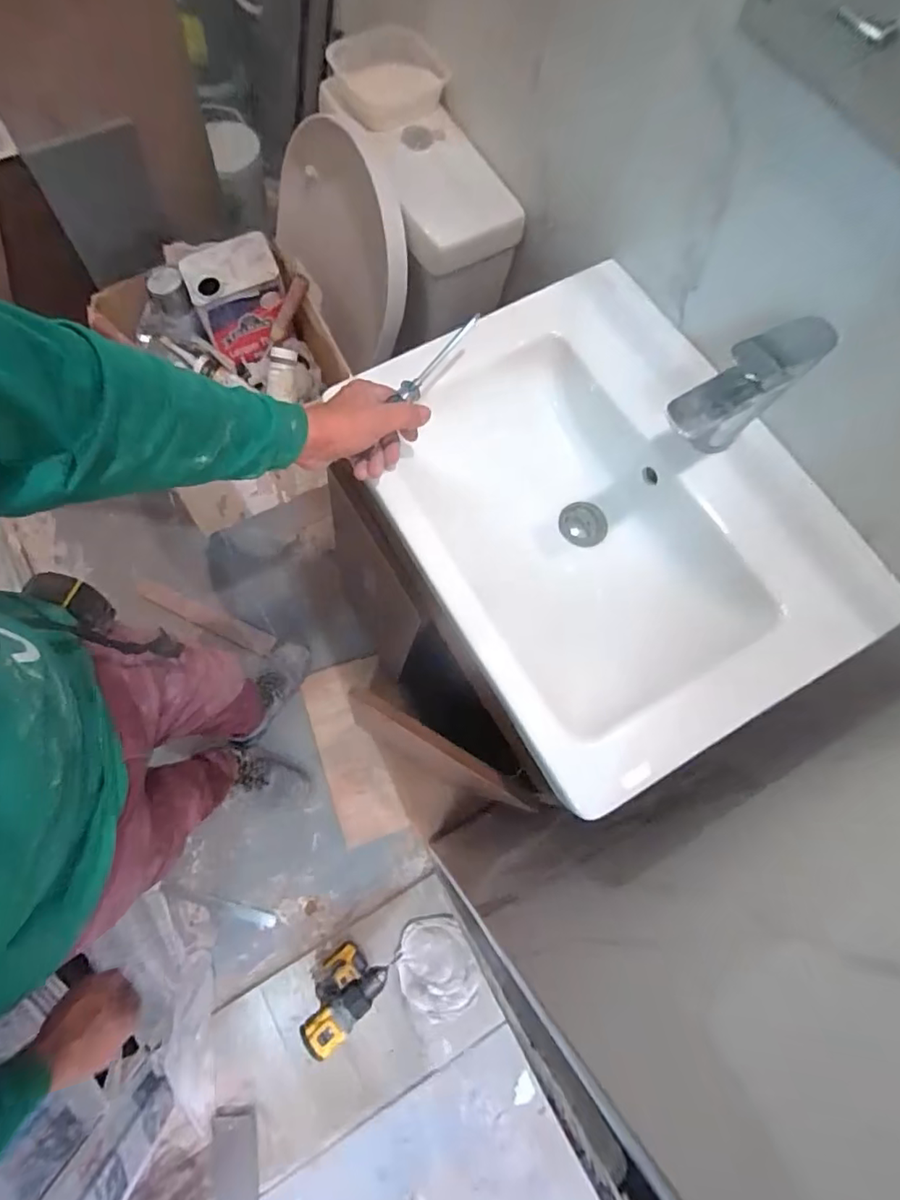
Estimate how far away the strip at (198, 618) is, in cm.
140.1
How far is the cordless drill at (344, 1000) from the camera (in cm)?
106.3
